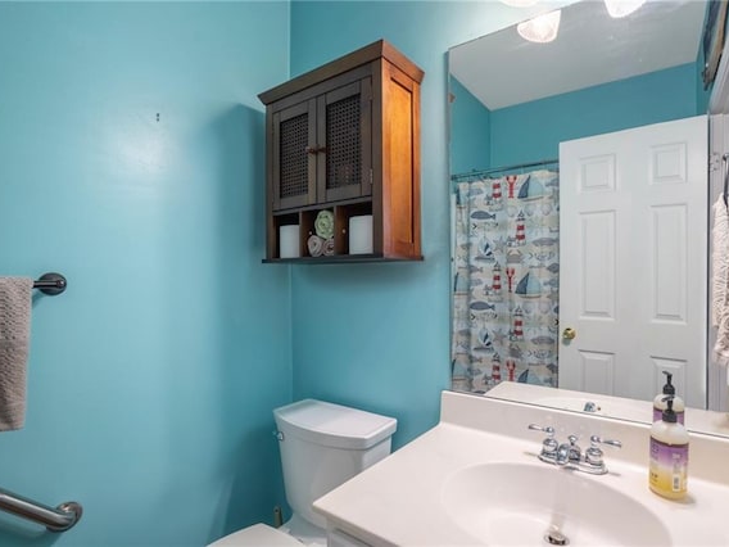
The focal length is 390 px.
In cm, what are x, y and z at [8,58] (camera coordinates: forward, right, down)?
(95, -84, -51)

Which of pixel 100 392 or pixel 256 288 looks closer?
pixel 100 392

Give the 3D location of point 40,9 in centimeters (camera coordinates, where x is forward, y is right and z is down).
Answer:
(99, -80, -65)

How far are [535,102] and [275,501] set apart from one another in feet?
5.38

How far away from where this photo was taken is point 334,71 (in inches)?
45.0

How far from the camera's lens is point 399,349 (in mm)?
1279

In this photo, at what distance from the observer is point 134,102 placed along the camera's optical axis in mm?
1152

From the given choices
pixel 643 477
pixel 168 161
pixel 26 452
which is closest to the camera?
pixel 643 477

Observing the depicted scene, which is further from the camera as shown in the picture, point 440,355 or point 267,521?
point 267,521

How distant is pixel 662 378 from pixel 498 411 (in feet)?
1.25

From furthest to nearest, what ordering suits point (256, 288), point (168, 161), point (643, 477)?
point (256, 288), point (168, 161), point (643, 477)

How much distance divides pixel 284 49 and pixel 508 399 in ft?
4.97

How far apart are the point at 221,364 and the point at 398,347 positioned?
0.62 meters

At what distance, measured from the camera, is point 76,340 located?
3.44 ft

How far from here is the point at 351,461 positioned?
1.15 meters

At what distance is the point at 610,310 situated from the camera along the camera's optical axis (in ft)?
3.02

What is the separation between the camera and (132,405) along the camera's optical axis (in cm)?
115

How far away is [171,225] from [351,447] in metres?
0.87

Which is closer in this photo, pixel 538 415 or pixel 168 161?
pixel 538 415

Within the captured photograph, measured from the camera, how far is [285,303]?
5.16 ft

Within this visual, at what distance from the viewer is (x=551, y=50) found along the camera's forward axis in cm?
102

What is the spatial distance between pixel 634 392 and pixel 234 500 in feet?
4.31

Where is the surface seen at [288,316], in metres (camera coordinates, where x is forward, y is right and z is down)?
(1.58, -0.31, 0.17)
